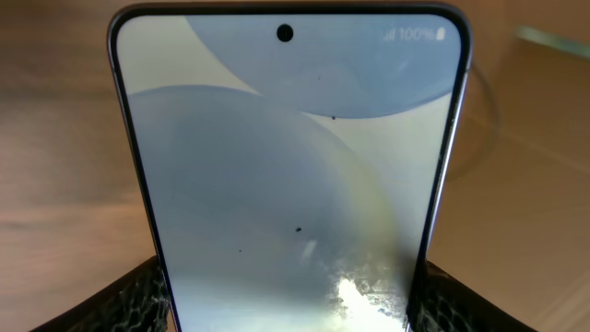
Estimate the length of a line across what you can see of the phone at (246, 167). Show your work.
Physical size ≈ 7.4 cm
Edge pixels: (136, 167), (445, 167)
Apparent size = 445 - 136 = 309 px
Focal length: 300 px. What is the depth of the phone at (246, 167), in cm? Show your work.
Distance from the camera = focal length * physical size / apparent size = 300 * 7.4 / 309 = 7.2 cm
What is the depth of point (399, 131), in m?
0.068
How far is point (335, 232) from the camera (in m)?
0.079
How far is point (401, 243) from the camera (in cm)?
7.9
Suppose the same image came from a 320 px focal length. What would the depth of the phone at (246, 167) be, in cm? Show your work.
Distance from the camera = focal length * physical size / apparent size = 320 * 7.4 / 309 = 7.7 cm
